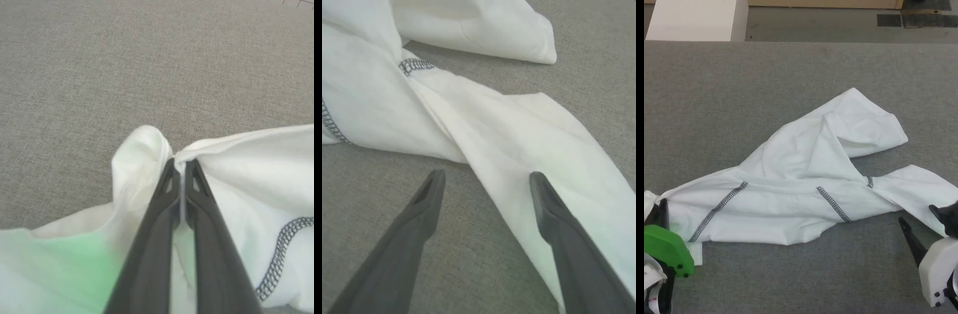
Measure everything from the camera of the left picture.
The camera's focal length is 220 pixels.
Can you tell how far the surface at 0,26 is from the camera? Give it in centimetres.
23.1
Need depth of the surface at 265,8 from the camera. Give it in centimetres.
24.8
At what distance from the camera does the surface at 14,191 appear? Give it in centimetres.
14.3
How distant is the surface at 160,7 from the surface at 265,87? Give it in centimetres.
15.6
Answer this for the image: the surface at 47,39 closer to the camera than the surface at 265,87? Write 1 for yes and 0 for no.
0
